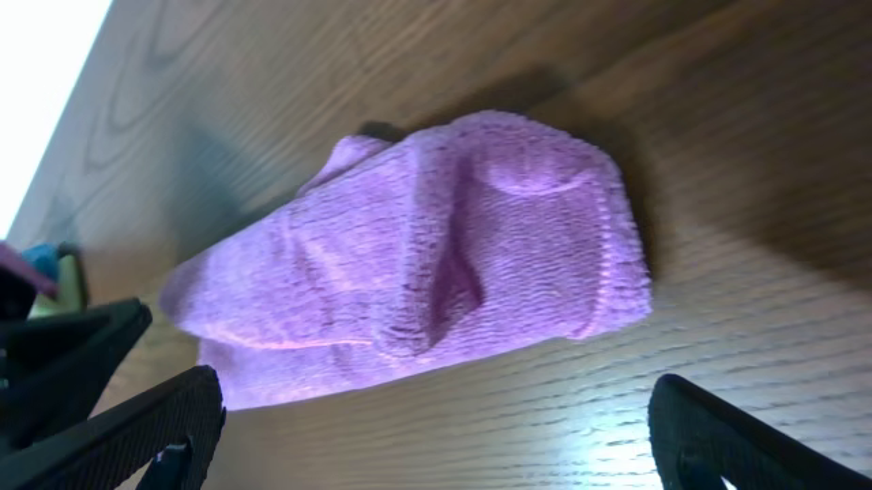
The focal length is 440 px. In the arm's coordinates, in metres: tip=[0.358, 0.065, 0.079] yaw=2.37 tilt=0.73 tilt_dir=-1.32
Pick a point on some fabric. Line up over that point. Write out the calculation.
Fabric: at (450, 252)
Spot straight below the gripper: (559, 333)
Gap right in the image ≈ -0.037 m
Gap up in the image ≈ 0.027 m
Image right, in the arm's axes = (cos(yaw), sin(yaw)) = (cos(2.37), sin(2.37)) = (-0.717, 0.697)
Image up, in the arm's axes = (-sin(yaw), cos(yaw)) = (-0.697, -0.717)
Move = gap right · image right + gap up · image up = -0.037 · (-0.717, 0.697) + 0.027 · (-0.697, -0.717) = (0.008, -0.045) m
New position = tip + move = (0.358, 0.065) + (0.008, -0.045) = (0.366, 0.020) m
Length of the move = √(0.008² + (-0.045)²) = 0.046 m
Lined up before the move (within 0.02 m)? 0.046 ≥ 0.02, so no
